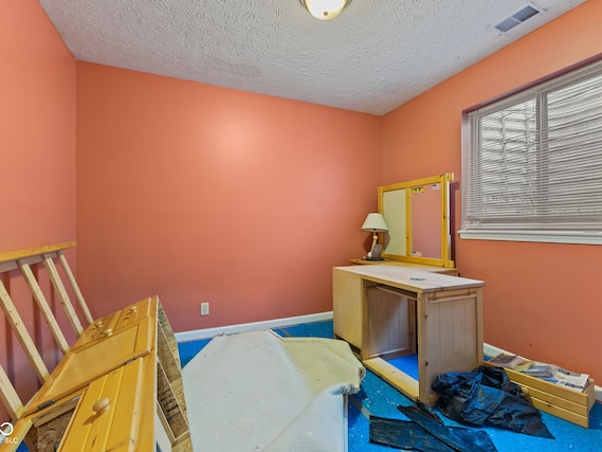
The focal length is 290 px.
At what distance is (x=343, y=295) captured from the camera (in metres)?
2.60

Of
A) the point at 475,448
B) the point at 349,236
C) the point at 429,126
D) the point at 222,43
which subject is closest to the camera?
the point at 475,448

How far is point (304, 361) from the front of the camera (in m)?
2.17

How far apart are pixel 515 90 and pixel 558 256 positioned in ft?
4.33

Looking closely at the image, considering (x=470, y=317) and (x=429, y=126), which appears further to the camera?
(x=429, y=126)

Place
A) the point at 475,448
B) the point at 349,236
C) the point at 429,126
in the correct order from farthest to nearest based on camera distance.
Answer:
the point at 349,236
the point at 429,126
the point at 475,448

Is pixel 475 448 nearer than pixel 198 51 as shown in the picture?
Yes

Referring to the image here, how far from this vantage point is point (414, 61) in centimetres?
251

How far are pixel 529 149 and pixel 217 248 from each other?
113 inches

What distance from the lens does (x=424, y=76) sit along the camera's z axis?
9.04ft

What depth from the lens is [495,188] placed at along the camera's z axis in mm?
2433

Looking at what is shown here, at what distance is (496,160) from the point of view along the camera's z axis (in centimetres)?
243

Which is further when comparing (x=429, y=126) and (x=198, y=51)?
(x=429, y=126)

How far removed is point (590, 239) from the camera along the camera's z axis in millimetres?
1805

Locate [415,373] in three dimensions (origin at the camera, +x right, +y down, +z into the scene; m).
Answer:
(0.86, 1.11, 2.15)

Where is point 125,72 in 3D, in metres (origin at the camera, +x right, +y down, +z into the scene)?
(-1.60, -1.40, 2.66)

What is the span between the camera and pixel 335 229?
3.52 metres

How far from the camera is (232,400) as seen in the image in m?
1.71

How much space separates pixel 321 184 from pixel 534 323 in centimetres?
236

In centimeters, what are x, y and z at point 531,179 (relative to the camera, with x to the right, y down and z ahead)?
(178, -36, 218)

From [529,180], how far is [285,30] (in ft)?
7.17

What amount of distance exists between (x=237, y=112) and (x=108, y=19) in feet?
4.06

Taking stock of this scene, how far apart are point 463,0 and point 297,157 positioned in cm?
197
